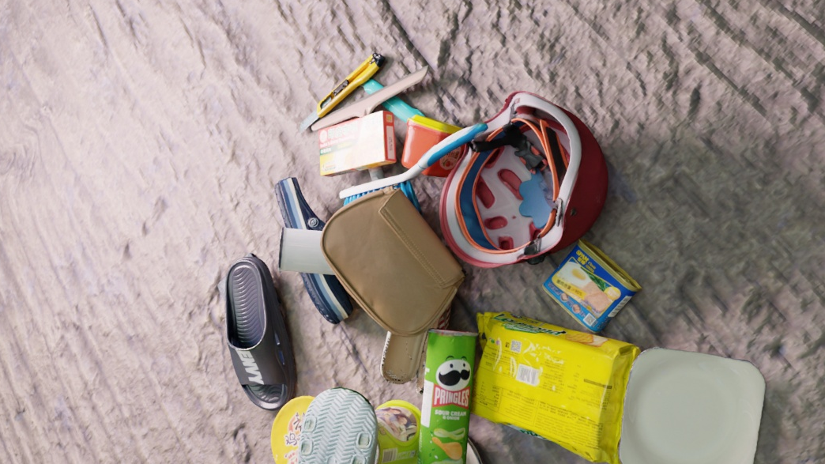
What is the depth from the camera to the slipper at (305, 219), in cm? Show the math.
Opposite edges: (287, 177), (338, 323)
Actual span across the view ≈ 25.1 cm
Apparent span = sqrt((338 - 287)^2 + (323 - 177)^2) = 155 px
Focal length ≈ 730 px
Depth = focal length * actual span / apparent span = 730 * 25.1 / 155 = 118.2 cm
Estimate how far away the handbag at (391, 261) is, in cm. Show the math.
Opposite edges: (344, 206), (436, 325)
Actual span across the view ≈ 21.1 cm
Apparent span = sqrt((436 - 344)^2 + (325 - 206)^2) = 150 px
Depth = focal length * actual span / apparent span = 730 * 21.1 / 150 = 102.7 cm
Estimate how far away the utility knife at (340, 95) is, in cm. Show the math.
Opposite edges: (299, 130), (383, 55)
Actual span across the view ≈ 18.9 cm
Apparent span = sqrt((383 - 299)^2 + (130 - 55)^2) = 113 px
Depth = focal length * actual span / apparent span = 730 * 18.9 / 113 = 122.1 cm
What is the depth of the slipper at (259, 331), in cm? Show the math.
Opposite edges: (239, 259), (276, 410)
Actual span across the view ≈ 26.2 cm
Apparent span = sqrt((276 - 239)^2 + (410 - 259)^2) = 155 px
Depth = focal length * actual span / apparent span = 730 * 26.2 / 155 = 123.4 cm
